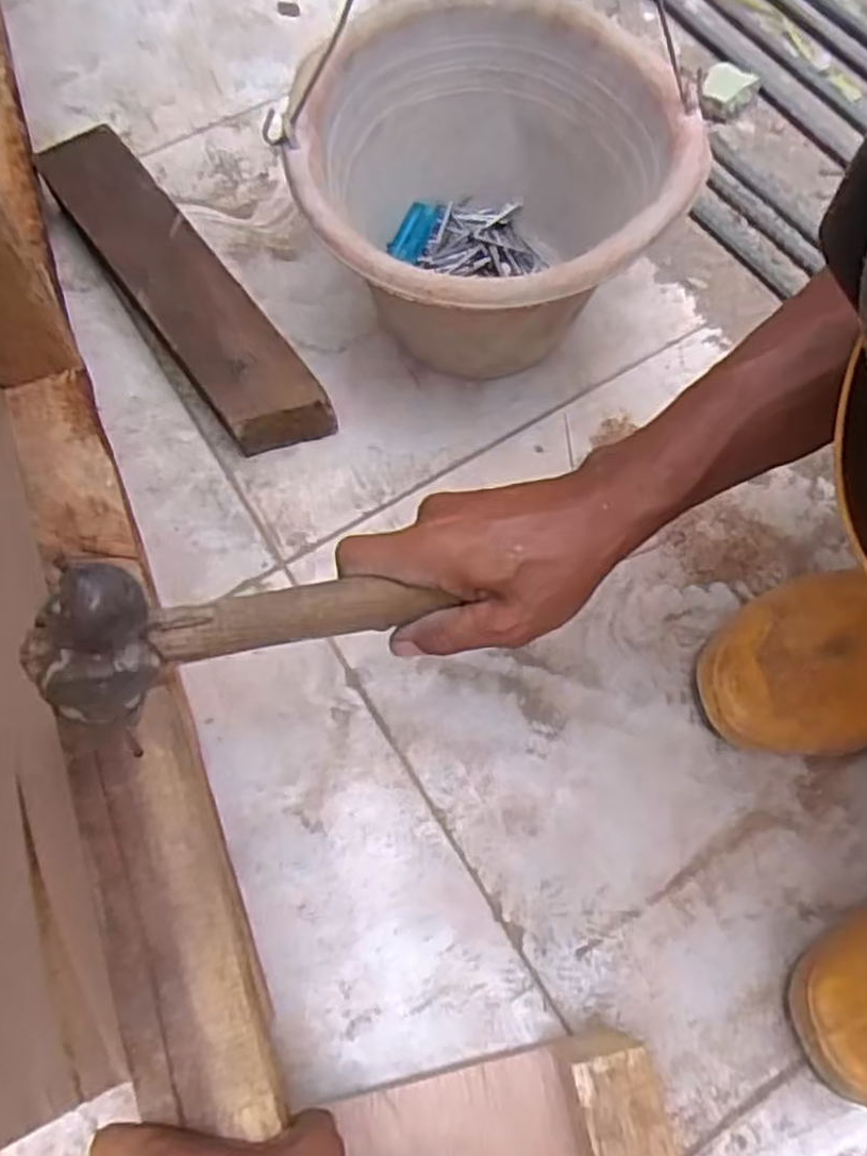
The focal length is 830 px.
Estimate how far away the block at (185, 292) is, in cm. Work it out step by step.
Opposite edges: (70, 139), (300, 443)
Actual size ≈ 28.1 cm
Size in the image = √((300 - 70)² + (443 - 139)²) = 381 px
Distance = focal length · actual size / size in the image = 830 · 28.1 / 381 = 61.2 cm
